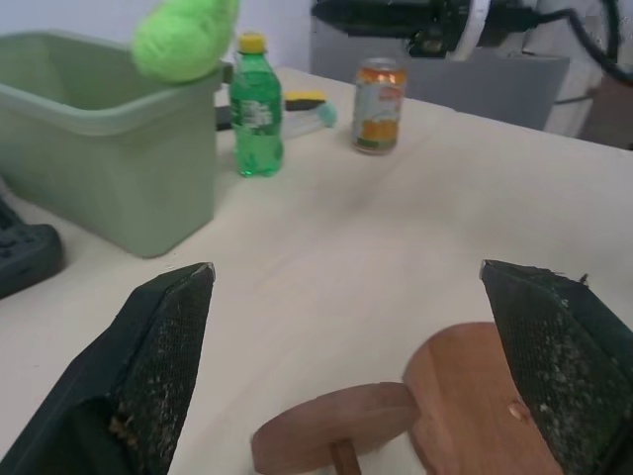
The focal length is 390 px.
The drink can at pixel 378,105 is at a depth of 48.6 cm.
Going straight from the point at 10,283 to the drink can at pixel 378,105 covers 42.5 cm.
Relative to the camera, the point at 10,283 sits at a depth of 32.7 cm.
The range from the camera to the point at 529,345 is 8.0 cm.
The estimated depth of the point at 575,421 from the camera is 6.7 cm.
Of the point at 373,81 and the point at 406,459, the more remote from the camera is the point at 373,81.
